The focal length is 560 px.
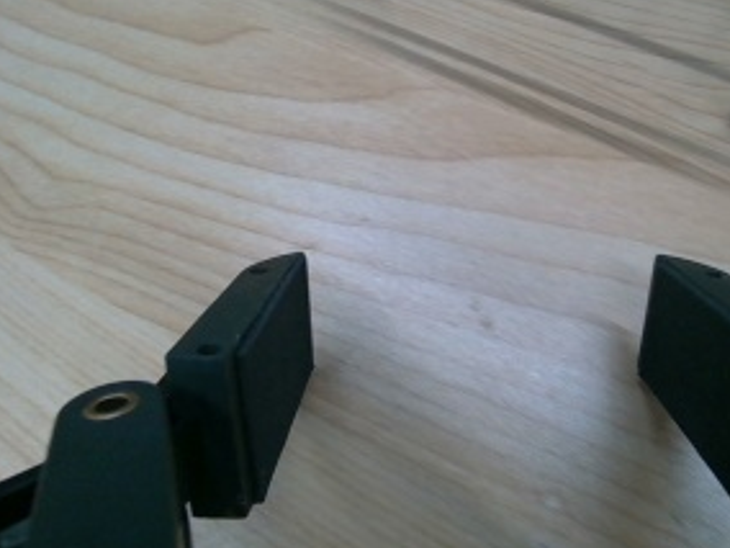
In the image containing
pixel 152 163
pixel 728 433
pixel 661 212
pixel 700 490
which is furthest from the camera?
pixel 152 163

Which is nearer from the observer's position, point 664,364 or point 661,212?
point 664,364

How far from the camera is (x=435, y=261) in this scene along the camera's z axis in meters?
0.117

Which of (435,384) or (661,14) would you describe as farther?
(661,14)

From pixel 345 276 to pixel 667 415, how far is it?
0.222ft

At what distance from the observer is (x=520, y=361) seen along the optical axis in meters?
0.104

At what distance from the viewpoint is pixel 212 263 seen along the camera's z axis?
4.90 inches

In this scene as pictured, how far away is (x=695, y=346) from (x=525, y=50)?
9.9cm

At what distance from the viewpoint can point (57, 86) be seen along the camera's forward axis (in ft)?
0.525

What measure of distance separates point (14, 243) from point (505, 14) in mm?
136

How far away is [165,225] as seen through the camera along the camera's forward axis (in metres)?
0.131

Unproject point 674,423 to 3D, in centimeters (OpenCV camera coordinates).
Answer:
(5.6, 2.7, 9.4)

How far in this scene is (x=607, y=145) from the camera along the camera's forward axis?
126 millimetres

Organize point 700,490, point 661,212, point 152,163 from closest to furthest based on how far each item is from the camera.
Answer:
point 700,490, point 661,212, point 152,163

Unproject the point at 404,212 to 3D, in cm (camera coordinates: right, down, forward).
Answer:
(0.9, -1.4, 12.4)

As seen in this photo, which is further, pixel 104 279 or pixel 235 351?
pixel 104 279

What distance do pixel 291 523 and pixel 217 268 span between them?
5.5 cm

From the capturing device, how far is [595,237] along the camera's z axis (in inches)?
4.51

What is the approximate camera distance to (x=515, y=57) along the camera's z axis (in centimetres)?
14.4

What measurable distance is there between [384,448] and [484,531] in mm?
22

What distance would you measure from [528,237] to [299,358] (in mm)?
56

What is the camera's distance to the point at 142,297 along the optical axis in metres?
0.123

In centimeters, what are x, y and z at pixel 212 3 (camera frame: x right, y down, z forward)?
(-4.4, -8.0, 17.1)
